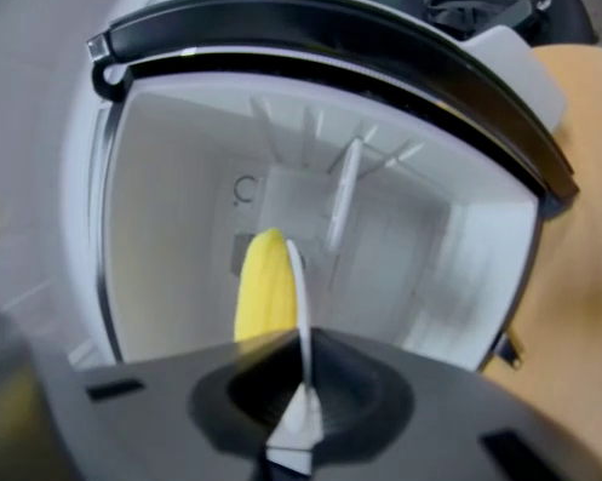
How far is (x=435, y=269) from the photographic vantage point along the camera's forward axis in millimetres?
256

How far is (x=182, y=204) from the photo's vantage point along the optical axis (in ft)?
0.65

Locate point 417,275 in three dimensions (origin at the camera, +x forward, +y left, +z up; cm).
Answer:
(30.4, -21.8, -6.6)

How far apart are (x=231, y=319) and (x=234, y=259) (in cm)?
12.7

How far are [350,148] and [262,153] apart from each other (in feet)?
0.44

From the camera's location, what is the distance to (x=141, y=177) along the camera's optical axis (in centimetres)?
12.8

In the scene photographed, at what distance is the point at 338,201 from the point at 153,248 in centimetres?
19.5

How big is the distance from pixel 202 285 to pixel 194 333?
0.09 metres

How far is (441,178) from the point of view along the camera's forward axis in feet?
0.51

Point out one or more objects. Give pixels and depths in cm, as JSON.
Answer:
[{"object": "corn", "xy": [263, 287], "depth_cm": 13.2}]

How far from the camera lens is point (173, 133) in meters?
0.14

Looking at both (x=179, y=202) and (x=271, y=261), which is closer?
(x=271, y=261)

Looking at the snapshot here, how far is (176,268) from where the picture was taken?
20.9 cm

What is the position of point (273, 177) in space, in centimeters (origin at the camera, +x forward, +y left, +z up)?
(30.1, 4.8, 10.8)

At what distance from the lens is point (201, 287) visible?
28.8 cm

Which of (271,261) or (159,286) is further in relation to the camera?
(159,286)

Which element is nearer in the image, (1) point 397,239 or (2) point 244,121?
(2) point 244,121

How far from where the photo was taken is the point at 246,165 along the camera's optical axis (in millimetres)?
296
